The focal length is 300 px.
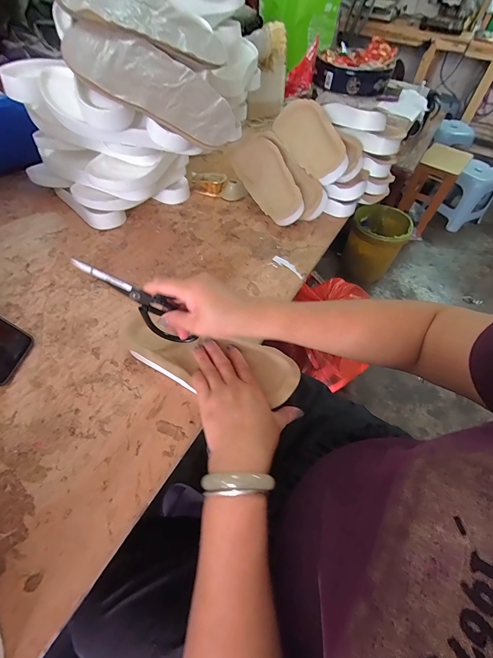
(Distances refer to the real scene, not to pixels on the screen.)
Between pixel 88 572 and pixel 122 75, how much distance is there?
0.597 m

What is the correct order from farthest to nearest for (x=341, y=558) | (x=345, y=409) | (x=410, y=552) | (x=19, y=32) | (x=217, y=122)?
1. (x=19, y=32)
2. (x=345, y=409)
3. (x=217, y=122)
4. (x=341, y=558)
5. (x=410, y=552)

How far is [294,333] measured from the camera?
1.188ft

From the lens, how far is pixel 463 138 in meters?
2.162

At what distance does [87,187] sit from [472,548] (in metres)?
0.696

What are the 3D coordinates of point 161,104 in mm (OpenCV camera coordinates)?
(-120, -319, 429)

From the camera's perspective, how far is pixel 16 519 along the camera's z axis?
0.305 meters

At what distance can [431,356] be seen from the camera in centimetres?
34.9

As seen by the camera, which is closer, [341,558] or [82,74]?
[341,558]

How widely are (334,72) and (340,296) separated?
74.1 cm

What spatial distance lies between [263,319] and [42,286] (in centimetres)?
38.7

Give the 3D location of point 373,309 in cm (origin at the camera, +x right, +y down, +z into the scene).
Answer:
(15.6, -2.4, 37.1)

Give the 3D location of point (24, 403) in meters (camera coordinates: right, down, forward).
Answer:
(-0.278, 0.093, 0.378)

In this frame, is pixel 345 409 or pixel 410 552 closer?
pixel 410 552

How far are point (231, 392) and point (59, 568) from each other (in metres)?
0.229

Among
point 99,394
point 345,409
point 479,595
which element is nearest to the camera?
point 479,595

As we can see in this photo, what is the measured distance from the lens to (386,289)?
5.116ft

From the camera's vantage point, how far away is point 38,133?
53.5 centimetres

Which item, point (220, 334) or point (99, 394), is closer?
point (220, 334)

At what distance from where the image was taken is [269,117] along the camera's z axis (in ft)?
3.144

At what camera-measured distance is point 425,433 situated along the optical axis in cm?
111.9

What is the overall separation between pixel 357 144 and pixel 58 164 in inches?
23.21

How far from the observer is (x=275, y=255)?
58.6 centimetres
